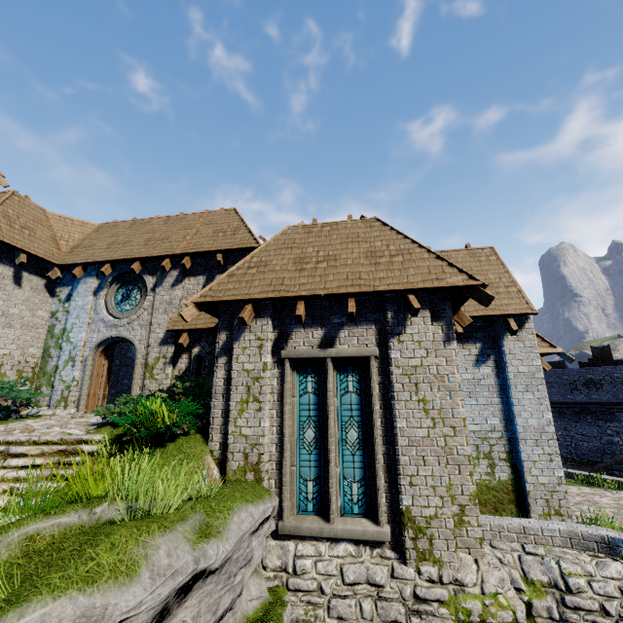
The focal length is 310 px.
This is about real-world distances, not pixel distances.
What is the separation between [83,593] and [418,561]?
5.70m

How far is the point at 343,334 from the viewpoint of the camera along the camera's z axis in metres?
7.68

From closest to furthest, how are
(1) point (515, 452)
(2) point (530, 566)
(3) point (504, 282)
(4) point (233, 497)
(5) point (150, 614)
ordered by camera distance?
1. (5) point (150, 614)
2. (4) point (233, 497)
3. (2) point (530, 566)
4. (1) point (515, 452)
5. (3) point (504, 282)

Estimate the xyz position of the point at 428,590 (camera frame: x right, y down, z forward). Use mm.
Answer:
(2177, 5176, 5781)

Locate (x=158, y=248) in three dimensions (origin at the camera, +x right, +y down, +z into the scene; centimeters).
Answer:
(-625, -256, 1270)

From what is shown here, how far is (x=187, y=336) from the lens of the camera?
1118cm

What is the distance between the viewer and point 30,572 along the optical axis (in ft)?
10.4

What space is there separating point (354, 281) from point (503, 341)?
18.0 ft

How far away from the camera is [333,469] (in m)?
6.85

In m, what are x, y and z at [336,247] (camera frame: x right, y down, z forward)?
(0.72, -1.85, 9.03)

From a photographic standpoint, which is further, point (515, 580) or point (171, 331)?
point (171, 331)

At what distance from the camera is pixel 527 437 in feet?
29.0

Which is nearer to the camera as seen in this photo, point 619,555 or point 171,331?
point 619,555

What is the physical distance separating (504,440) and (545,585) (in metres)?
3.39

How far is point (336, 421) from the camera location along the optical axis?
7.26 m

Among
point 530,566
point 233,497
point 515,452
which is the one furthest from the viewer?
point 515,452

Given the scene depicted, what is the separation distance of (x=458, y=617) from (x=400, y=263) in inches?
282

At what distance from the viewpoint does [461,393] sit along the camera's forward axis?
22.6ft

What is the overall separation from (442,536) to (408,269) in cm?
571

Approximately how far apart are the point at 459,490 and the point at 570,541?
3.09 meters

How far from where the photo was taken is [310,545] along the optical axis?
650 centimetres

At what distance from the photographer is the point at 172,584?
11.6ft

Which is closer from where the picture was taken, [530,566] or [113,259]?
[530,566]
